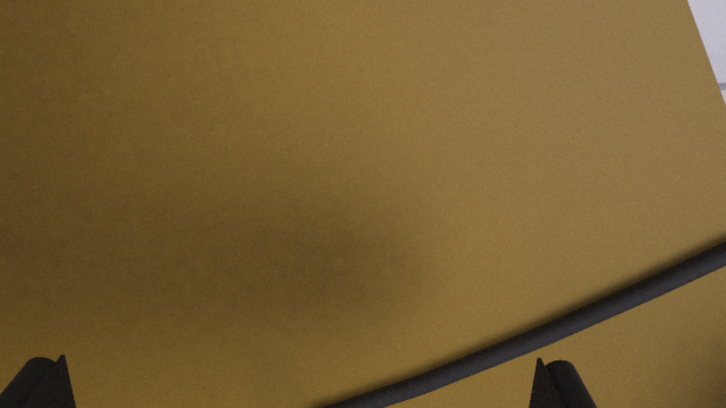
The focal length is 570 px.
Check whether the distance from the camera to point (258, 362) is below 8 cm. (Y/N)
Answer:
N
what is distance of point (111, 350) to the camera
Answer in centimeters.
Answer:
About 13.6 cm
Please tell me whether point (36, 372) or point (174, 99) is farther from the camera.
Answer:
Point (174, 99)
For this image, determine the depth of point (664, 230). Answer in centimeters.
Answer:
About 12.4 cm
